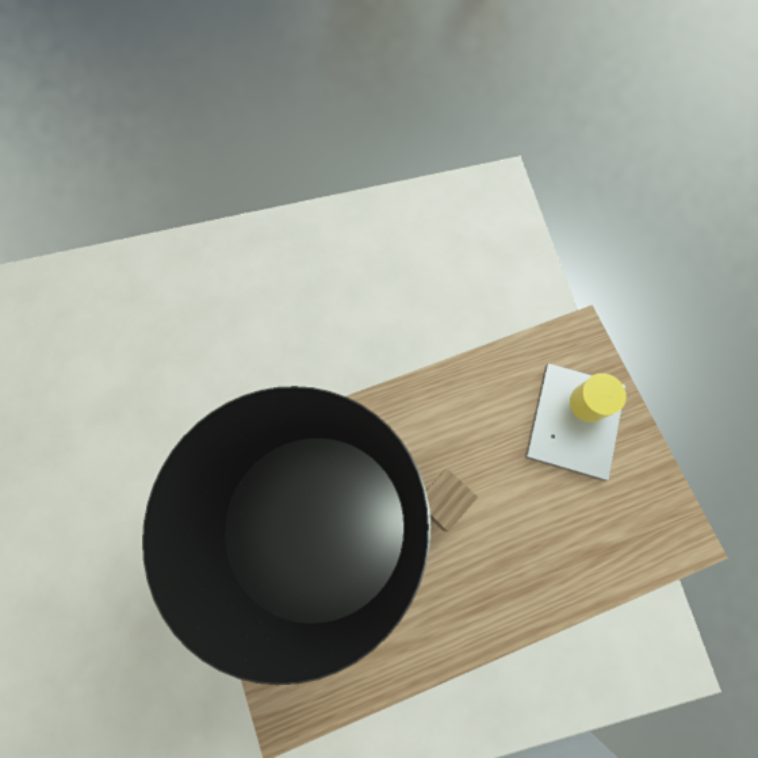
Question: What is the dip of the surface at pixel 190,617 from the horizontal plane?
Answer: About 89 degrees

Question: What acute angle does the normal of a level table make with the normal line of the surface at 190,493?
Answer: About 88 degrees

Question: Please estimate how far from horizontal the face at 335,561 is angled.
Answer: About 0 degrees

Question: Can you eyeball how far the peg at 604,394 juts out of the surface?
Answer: About 4.5cm

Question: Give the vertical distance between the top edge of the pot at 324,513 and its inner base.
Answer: About 20.0cm

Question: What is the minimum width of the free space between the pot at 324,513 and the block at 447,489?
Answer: About 1.0cm

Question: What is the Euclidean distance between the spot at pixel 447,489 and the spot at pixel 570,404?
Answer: About 19.3cm

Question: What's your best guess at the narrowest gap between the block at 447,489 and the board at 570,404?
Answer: About 8.4cm

